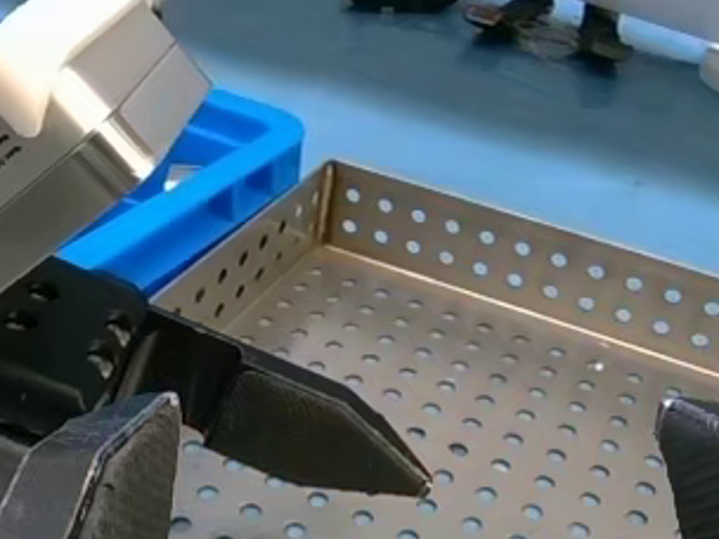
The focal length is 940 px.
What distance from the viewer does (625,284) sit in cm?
38.4

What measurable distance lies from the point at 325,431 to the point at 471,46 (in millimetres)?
553

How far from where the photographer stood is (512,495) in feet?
0.986

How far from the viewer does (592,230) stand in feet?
1.546

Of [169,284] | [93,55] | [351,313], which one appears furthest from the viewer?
[351,313]

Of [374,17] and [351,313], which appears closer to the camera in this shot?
[351,313]

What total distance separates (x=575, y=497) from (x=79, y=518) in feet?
0.839

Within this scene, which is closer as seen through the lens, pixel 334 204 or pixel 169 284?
pixel 169 284

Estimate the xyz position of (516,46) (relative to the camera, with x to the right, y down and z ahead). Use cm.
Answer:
(11.9, -17.0, 73.7)

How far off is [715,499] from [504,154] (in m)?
0.457

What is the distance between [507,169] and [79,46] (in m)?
0.408

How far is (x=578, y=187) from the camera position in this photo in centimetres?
51.1

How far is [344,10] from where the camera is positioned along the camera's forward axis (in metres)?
0.757

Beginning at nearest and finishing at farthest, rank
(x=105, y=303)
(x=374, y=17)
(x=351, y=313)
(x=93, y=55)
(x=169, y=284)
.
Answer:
1. (x=93, y=55)
2. (x=105, y=303)
3. (x=169, y=284)
4. (x=351, y=313)
5. (x=374, y=17)

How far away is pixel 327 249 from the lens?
42.2cm

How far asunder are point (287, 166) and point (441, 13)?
448 mm

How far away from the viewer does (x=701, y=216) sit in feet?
1.635

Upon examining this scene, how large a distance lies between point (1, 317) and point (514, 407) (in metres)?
0.208

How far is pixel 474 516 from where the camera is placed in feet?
0.948

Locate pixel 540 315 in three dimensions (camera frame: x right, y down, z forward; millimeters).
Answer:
(75, 20, 397)

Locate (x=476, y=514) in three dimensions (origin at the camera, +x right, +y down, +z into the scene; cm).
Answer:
(3.6, 7.7, 29.0)

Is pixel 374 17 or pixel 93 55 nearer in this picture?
pixel 93 55

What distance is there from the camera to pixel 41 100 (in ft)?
0.429
